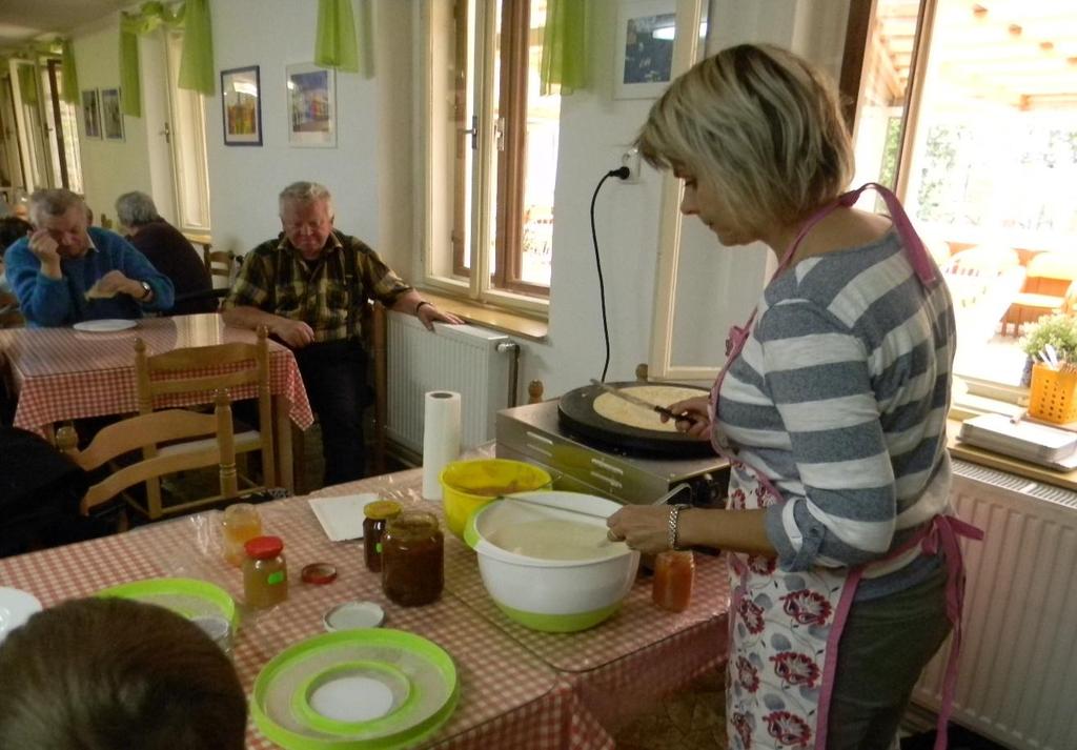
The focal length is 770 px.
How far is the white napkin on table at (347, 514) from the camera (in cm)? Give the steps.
Edge pixels: (309, 499), (378, 499)
Real size ~ 11.5 cm
Size in pixels = 378 - 309 = 69 px
Distance = focal length * real size / size in pixels = 770 * 11.5 / 69 = 128.3 cm
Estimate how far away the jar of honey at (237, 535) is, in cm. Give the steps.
Edge pixels: (239, 503), (239, 567)
Real size ~ 9.5 cm
Size in pixels = 567 - 503 = 64 px
Distance = focal length * real size / size in pixels = 770 * 9.5 / 64 = 114.3 cm
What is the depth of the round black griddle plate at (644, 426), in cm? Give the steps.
Edge pixels: (568, 435), (708, 440)
Real size ~ 21.6 cm
Size in pixels = sqrt((708 - 568)**2 + (440 - 435)**2) = 140 px
Distance = focal length * real size / size in pixels = 770 * 21.6 / 140 = 118.8 cm
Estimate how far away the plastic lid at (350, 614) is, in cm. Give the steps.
Edge pixels: (322, 618), (385, 612)
Real size ~ 8.1 cm
Size in pixels = sqrt((385 - 322)**2 + (618 - 612)**2) = 63 px
Distance = focal length * real size / size in pixels = 770 * 8.1 / 63 = 99.0 cm
